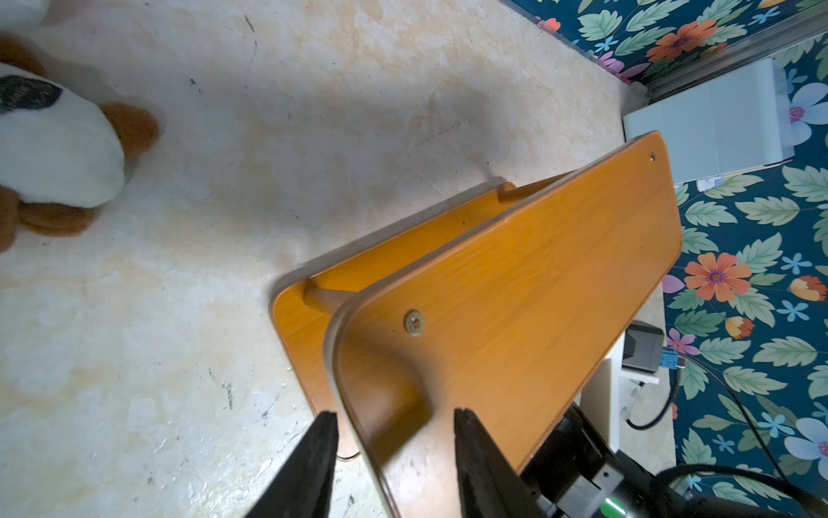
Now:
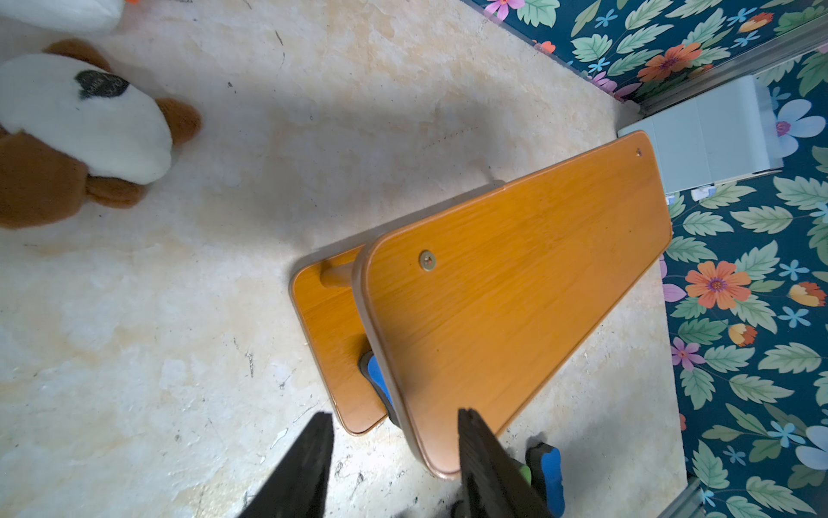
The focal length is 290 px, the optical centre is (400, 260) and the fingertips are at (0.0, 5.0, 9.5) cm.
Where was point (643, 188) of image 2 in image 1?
[655, 197]
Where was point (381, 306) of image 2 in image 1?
[359, 386]
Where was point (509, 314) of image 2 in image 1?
[508, 366]
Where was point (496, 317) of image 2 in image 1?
[494, 372]
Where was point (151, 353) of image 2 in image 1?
[114, 394]
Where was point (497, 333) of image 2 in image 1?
[495, 391]
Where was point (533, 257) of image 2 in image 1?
[537, 295]
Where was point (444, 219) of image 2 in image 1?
[435, 268]
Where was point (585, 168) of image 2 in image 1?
[595, 182]
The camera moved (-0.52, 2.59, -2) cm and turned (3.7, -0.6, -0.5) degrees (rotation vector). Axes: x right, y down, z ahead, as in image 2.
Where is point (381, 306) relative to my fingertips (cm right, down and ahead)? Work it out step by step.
Same point in image 1: (359, 386)
Lens distortion: small
With the camera's turn undone = (359, 386) rotated by (-3.7, 0.6, 0.5) degrees = (360, 408)
Parallax in y = 408 - 306 = 102 px
Pixels from centre = 408 - 260 = 148 px
Depth = (focal length * move down - pixels from centre * move ahead) / parallax = (290 * 2.59 - 148 * (-2)) / 102 = (751.1 - (-296)) / 102 = 1047.1 / 102 = 10.3 cm
Right of the camera = (x - centre x) * depth / focal length = (381 - 400) * 10.3 / 290 = -0.7 cm
Down from the camera = (y - centre y) * depth / focal length = (306 - 260) * 10.3 / 290 = 1.6 cm
Offset = (right, down, depth) - fingertips = (-0.7, 1.6, 10.3) - (0.0, 5.0, 9.5) = (-0.7, -3.4, 0.8) cm
Between the fingers? no
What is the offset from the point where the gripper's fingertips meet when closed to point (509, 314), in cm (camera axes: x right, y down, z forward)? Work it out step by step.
Same point in image 1: (508, 366)
Lens distortion: small
With the camera's turn undone = (508, 366) rotated by (-3.7, 0.6, 0.5) degrees = (513, 389)
Parallax in y = 389 - 314 = 75 px
Pixels from centre = 389 - 260 = 129 px
Depth = (focal length * move down - pixels from centre * move ahead) / parallax = (290 * 2.59 - 129 * (-2)) / 75 = (751.1 - (-258)) / 75 = 1009.1 / 75 = 13.5 cm
Right of the camera = (x - centre x) * depth / focal length = (509 - 400) * 13.5 / 290 = 5.1 cm
Down from the camera = (y - centre y) * depth / focal length = (314 - 260) * 13.5 / 290 = 2.5 cm
Offset = (right, down, depth) - fingertips = (5.1, 2.5, 13.5) - (0.0, 5.0, 9.5) = (5.1, -2.5, 4.0) cm
Between the fingers? no
